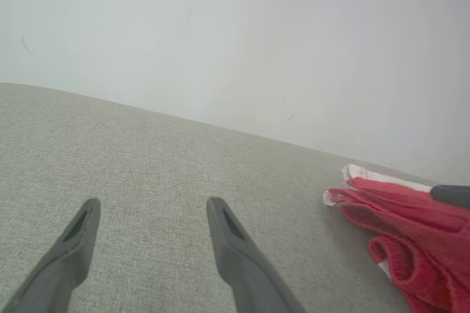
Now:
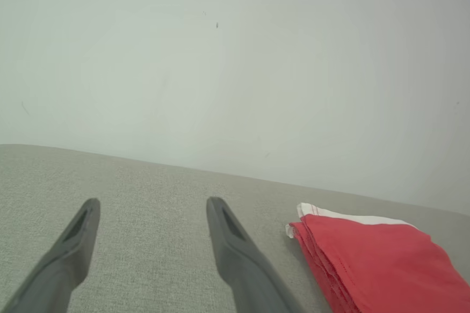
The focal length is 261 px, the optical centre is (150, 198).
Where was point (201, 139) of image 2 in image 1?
[221, 94]
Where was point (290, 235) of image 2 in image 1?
[327, 203]
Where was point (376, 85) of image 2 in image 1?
[427, 44]
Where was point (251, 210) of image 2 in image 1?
[279, 172]
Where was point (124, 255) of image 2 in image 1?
[135, 211]
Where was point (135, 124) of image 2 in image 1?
[149, 70]
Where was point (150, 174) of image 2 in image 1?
[166, 125]
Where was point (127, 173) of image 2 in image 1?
[140, 121]
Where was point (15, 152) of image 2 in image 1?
[14, 90]
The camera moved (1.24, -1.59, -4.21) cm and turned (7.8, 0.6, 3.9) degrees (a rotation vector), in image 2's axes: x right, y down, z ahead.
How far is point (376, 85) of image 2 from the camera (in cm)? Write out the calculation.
In image 1: (427, 44)
Lens distortion: too large to triangulate
Depth: about 54.6 cm
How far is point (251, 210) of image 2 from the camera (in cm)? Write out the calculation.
In image 1: (279, 172)
Lens distortion: small
Corrected for the turn = (279, 172) rotated by (-7.8, -0.6, -3.9) degrees = (274, 199)
Shift in x = 274 - 251 = 23 px
Pixels from centre = 274 - 150 = 124 px
Depth = (focal length * move right - pixels from centre * move ahead) / shift = (261 * 1.24 - 124 * (-4.21)) / 23 = (323.64 - (-522.04)) / 23 = 845.68 / 23 = 36.8 cm
